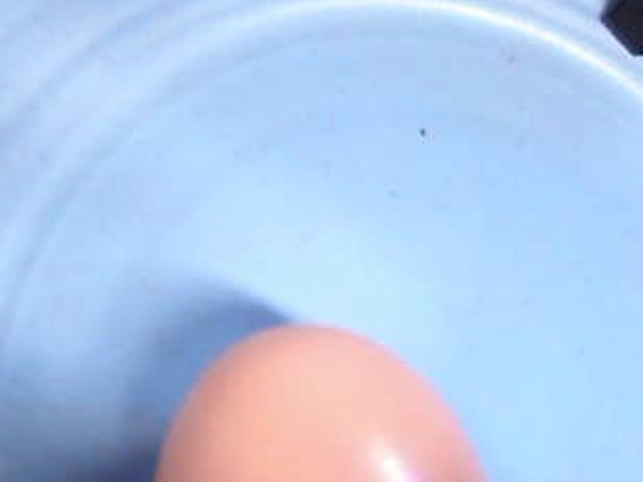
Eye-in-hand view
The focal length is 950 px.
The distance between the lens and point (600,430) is 16.8 cm.
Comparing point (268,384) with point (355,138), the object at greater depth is point (355,138).
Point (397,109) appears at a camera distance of 17.7 cm.
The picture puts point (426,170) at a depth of 17.6 cm.
